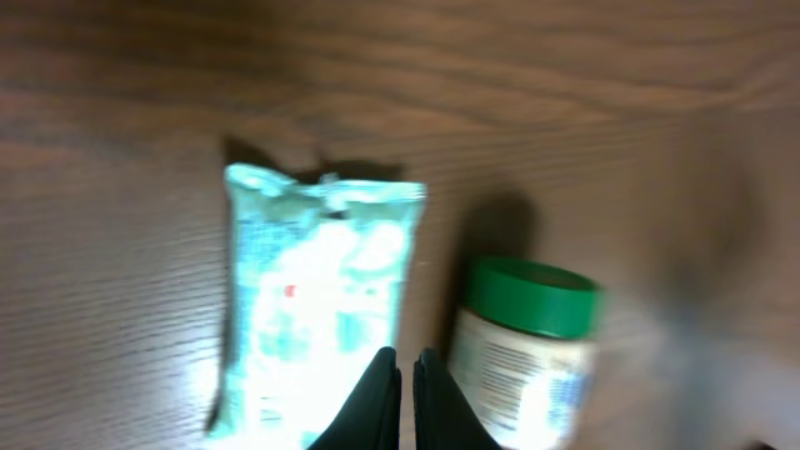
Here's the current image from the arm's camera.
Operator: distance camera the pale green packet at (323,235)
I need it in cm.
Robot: 16.7cm
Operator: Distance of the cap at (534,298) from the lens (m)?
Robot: 0.184m
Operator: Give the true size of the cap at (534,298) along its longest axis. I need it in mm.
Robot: 59mm
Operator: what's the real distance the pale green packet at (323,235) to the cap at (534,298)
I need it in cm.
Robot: 9.8cm
